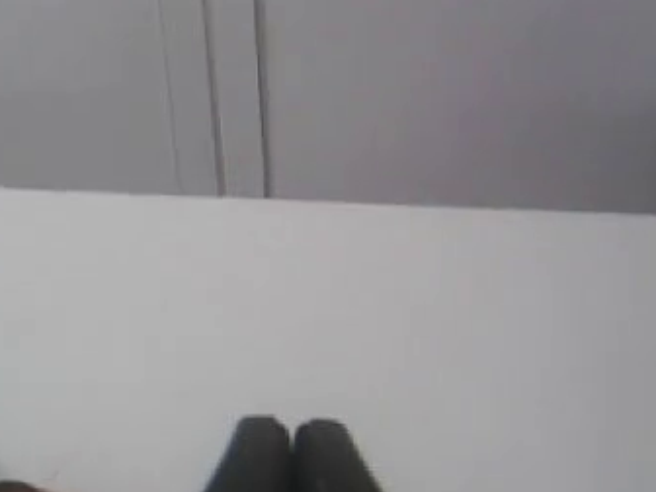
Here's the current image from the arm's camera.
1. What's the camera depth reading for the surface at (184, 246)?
78.3cm
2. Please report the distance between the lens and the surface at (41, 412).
60.5cm
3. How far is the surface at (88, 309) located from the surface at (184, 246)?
10.8cm
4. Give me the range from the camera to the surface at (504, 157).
99.4cm
